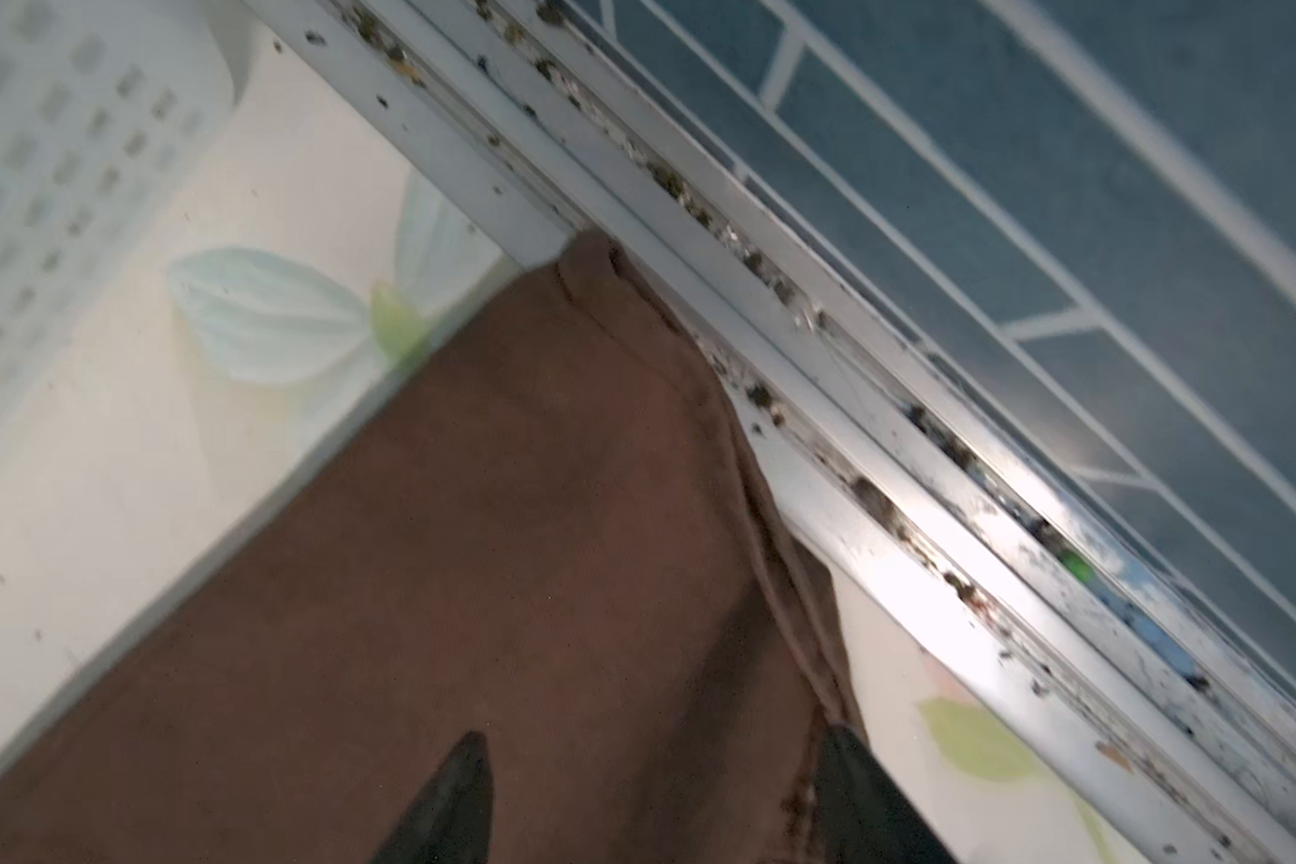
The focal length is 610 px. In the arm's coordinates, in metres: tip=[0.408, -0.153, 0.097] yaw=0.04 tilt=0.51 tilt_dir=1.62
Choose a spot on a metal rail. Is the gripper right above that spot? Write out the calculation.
Metal rail: pixel (800, 368)
Going straight down, the gripper lands at: (640, 606)
Offset right in the picture ≈ 0.055 m
Offset up in the picture ≈ 0.068 m
Picture right, in the arm's axes = (cos(yaw), sin(yaw)) = (cos(0.04), sin(0.04)) = (0.999, 0.040)
Picture up, in the arm's axes = (-sin(yaw), cos(yaw)) = (-0.040, 0.999)
Move = offset right × picture right + offset up × picture up = 0.055 × (0.999, 0.040) + 0.068 × (-0.040, 0.999) = (0.052, 0.070) m
Goal = tip + move = (0.408, -0.153) + (0.052, 0.070) = (0.460, -0.083) m
Distance to move = √(0.052² + 0.070²) = 0.087 m
Lined up (within 0.02 m)? 0.087 ≥ 0.02, so no
